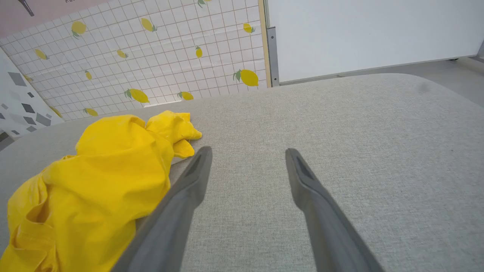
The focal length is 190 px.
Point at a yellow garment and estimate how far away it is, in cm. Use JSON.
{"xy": [76, 206], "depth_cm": 16.4}
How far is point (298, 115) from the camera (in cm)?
30.7
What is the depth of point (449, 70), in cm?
98.3
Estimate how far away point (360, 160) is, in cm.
21.9
